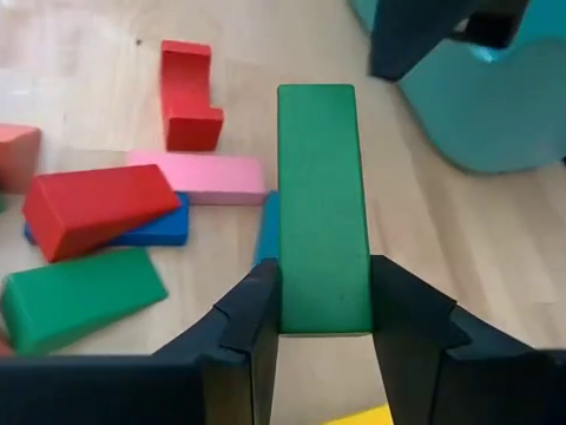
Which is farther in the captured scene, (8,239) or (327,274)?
(8,239)

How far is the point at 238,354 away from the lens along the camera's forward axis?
0.06m

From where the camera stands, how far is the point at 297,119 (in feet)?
0.38

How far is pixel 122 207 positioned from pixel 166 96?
0.281 feet

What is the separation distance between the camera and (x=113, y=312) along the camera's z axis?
16.5 centimetres

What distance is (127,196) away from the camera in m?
0.18

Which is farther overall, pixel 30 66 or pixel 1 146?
pixel 30 66

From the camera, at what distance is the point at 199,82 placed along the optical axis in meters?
0.24

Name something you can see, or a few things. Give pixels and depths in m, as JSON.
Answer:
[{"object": "long green bar", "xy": [317, 207], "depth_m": 0.105}]

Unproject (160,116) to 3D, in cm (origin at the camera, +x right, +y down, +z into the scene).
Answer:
(-7.6, -6.0, 23.7)

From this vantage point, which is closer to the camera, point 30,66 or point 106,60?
point 30,66

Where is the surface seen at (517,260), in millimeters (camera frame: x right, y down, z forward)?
(175, 36, 283)

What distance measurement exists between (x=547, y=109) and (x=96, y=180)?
0.857ft

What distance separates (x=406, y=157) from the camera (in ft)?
0.97

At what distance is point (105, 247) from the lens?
181 mm

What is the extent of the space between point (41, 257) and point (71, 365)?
0.17 metres

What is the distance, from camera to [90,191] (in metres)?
0.17

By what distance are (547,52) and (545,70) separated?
0.01 metres
